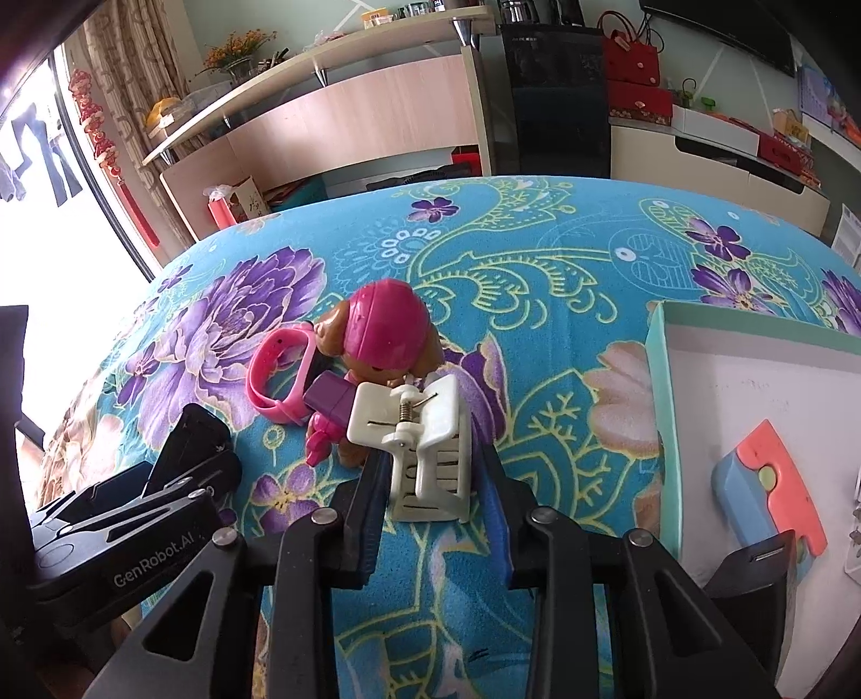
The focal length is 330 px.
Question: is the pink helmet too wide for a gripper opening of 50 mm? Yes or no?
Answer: no

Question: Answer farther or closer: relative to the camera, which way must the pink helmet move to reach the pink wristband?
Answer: farther

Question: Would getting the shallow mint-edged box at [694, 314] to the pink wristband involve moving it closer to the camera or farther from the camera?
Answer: farther

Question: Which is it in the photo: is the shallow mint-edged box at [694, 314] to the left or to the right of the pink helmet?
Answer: right

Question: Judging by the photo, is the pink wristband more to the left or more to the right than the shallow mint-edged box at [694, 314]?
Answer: left

